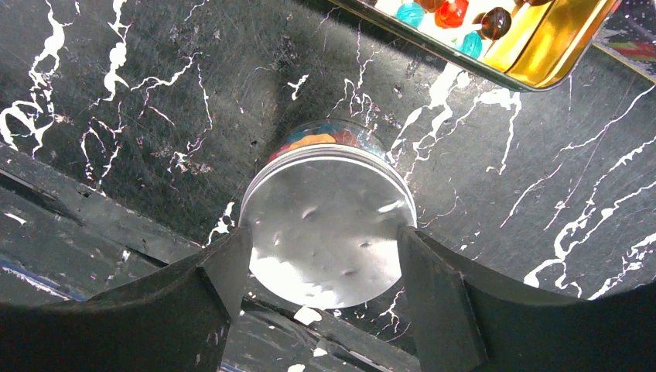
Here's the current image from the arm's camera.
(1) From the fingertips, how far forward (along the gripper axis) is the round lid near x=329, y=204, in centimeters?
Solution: 0.7 cm.
